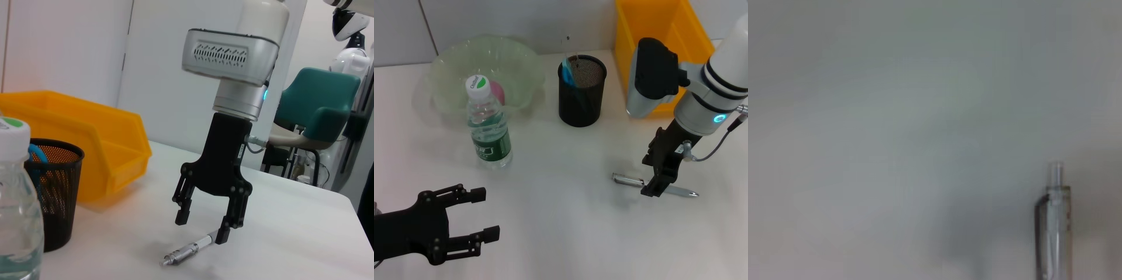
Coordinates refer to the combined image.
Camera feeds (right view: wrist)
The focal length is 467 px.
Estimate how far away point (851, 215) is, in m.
0.217
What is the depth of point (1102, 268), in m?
0.208
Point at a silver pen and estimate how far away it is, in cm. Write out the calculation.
Pixel: (1052, 226)
Opposite edges: (1035, 221), (1071, 220)
Size in the image = √((1071 − 1035)² + (221 − 220)²) = 36 px
True size ≈ 1.6 cm
Depth = focal length × true size / size in the image = 467 × 1.6 / 36 = 20.8 cm
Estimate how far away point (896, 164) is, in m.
0.222
